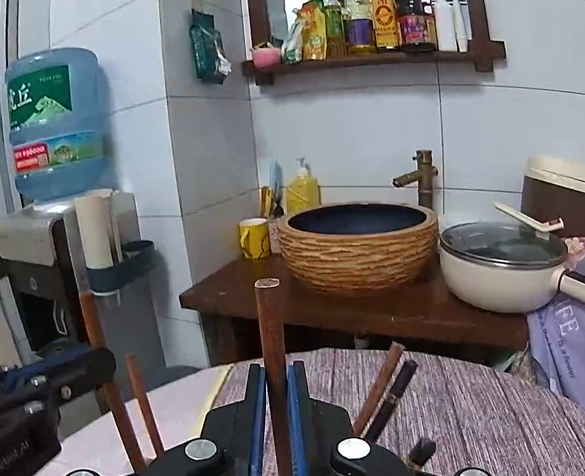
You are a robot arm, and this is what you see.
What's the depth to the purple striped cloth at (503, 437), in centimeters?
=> approx. 37.9 centimeters
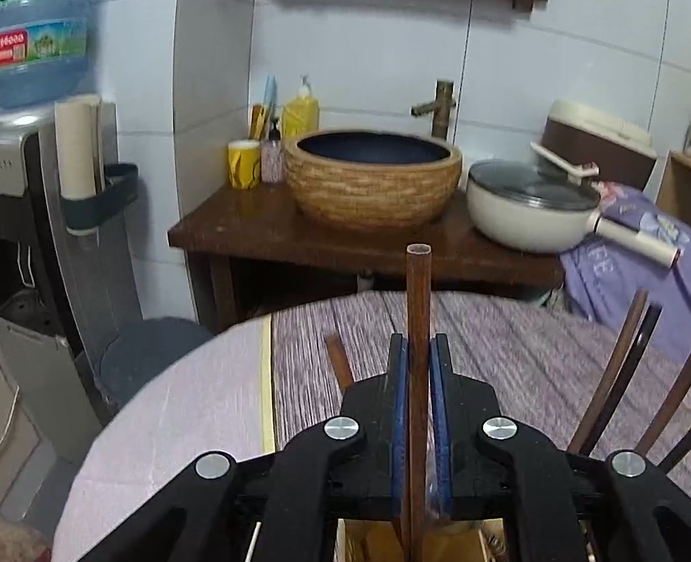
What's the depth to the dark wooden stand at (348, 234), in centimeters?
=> approx. 80.7 centimeters
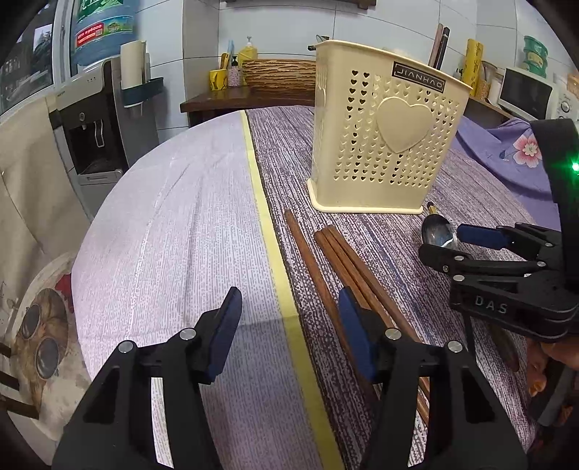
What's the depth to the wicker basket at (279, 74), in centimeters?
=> approx. 61.7 centimeters
